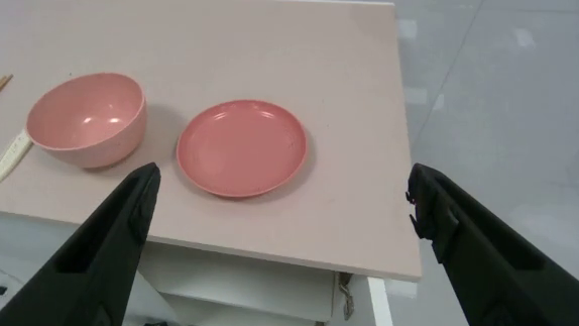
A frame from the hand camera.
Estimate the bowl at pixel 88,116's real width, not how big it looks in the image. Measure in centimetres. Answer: 14.9 centimetres
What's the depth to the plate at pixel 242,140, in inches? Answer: 17.8 inches
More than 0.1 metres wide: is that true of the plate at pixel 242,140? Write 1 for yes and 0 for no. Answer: 1
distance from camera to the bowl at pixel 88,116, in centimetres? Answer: 46.4 centimetres
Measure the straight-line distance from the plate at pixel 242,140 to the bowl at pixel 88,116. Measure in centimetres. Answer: 22.3 centimetres
